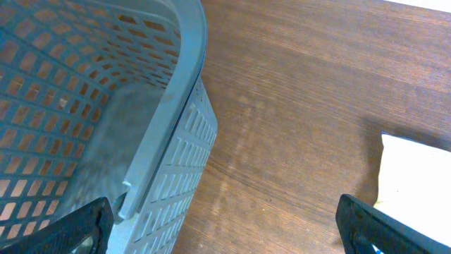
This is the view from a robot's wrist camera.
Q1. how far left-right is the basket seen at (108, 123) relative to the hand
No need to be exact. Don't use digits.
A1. twenty-three centimetres left

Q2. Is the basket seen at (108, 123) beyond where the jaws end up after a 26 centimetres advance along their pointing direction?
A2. yes

